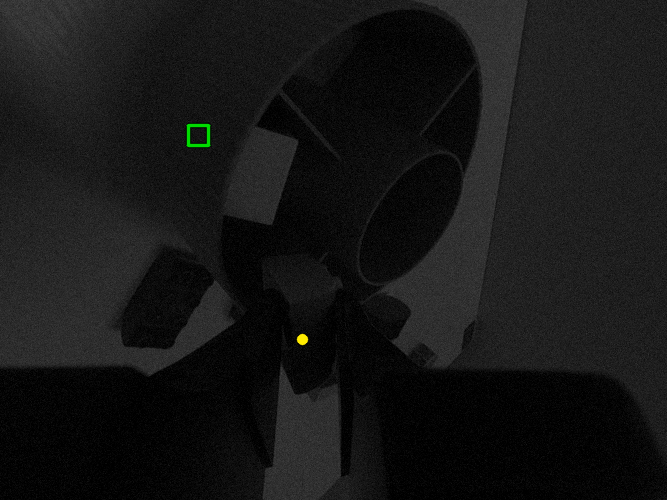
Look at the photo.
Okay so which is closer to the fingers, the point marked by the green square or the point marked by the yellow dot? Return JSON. {"value": "point marked by the yellow dot"}
